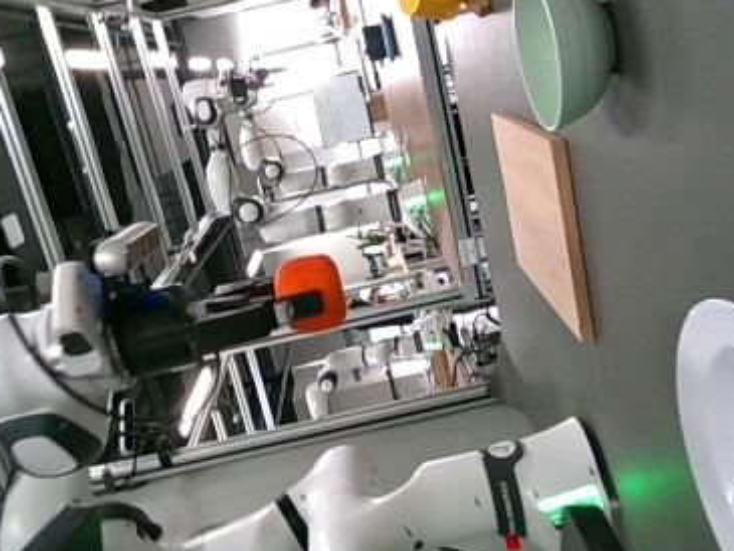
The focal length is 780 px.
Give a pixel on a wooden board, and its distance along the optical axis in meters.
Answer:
(543, 252), 0.998 meters

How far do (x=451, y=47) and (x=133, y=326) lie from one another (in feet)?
3.287

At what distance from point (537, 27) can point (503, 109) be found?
0.444m

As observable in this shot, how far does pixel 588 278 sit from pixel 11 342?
0.586 m

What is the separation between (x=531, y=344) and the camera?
132.7 cm

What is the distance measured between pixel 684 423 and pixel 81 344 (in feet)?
1.480

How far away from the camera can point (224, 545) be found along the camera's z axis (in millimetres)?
1018

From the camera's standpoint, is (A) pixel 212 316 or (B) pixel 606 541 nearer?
(B) pixel 606 541

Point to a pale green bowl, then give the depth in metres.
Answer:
(564,45), 0.580 metres

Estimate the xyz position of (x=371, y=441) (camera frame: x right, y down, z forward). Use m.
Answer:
(0.009, 0.353, 1.669)

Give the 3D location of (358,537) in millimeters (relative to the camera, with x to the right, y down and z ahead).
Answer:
(-10, 322, 963)

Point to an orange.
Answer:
[308, 282]

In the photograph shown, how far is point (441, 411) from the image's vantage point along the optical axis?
5.644 ft

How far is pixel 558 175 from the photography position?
2.768 feet

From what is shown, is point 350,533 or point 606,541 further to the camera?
point 350,533

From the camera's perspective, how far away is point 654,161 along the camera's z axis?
58.8cm

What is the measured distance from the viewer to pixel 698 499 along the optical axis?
67.0cm

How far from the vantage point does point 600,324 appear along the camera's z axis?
2.797 feet

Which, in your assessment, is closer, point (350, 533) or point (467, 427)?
point (350, 533)

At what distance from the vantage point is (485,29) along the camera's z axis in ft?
3.642
